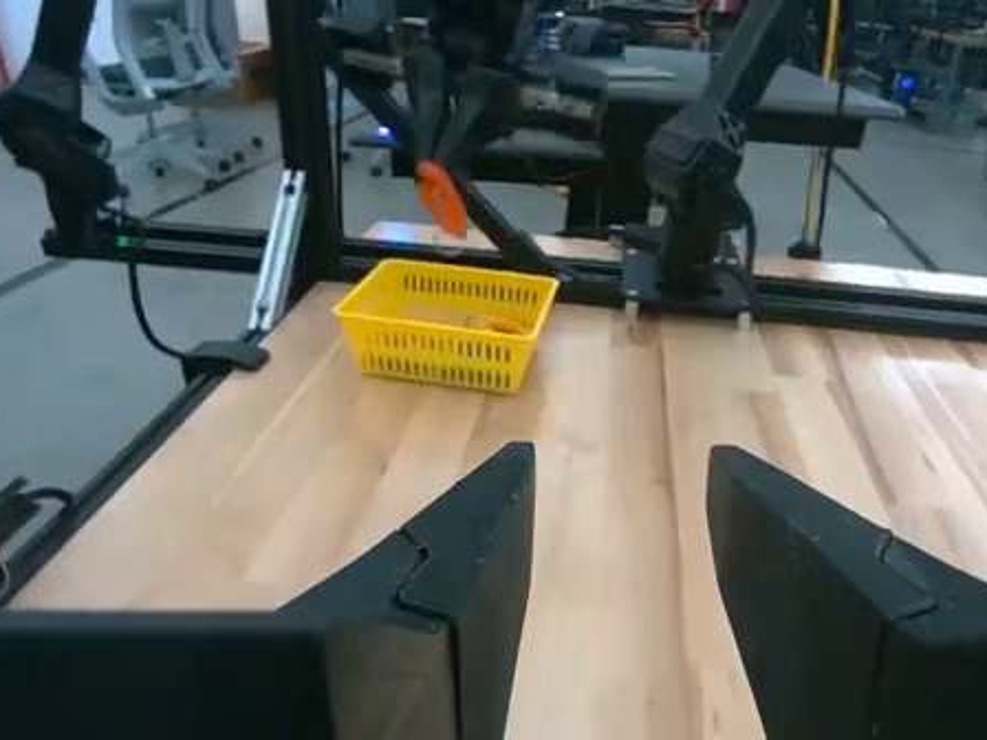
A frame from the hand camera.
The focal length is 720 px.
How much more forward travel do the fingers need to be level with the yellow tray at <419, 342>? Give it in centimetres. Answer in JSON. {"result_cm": 39.9}
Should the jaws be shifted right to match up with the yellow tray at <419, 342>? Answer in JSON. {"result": false}
